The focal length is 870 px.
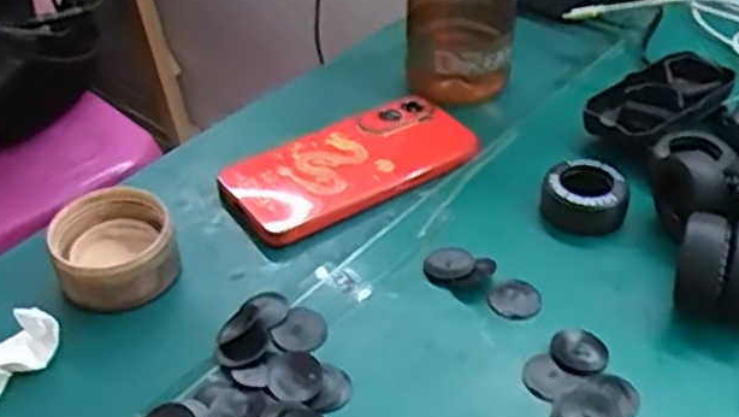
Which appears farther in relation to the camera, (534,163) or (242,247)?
(534,163)

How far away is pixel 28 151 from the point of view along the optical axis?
0.96m

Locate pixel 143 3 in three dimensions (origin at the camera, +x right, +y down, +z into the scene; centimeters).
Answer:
(-38.4, -34.9, 146.4)

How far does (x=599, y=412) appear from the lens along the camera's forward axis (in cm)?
40.6

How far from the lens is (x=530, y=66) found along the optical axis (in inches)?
25.78

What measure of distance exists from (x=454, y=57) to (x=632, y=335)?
0.24 m

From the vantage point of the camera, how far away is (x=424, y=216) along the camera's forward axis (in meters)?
0.52

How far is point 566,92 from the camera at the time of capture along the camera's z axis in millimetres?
629

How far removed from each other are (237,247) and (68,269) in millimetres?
99

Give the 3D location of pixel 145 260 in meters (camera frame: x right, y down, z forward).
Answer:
(-0.118, 0.028, 0.455)

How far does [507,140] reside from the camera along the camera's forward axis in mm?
585

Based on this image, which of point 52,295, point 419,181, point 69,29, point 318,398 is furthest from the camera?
point 69,29

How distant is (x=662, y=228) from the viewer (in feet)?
1.69

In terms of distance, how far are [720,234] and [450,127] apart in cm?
20.3

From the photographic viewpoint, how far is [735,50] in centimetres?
65.6

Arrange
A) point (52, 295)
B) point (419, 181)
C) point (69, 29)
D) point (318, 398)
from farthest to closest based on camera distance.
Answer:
point (69, 29)
point (419, 181)
point (52, 295)
point (318, 398)

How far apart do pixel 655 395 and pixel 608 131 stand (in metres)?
0.20

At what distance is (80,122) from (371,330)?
637 mm

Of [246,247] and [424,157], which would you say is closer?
[246,247]

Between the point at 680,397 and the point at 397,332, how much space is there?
14.2 cm

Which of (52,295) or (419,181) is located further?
(419,181)

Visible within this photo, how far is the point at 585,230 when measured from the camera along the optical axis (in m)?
0.51

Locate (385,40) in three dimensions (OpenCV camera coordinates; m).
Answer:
(0.012, -0.128, 0.662)
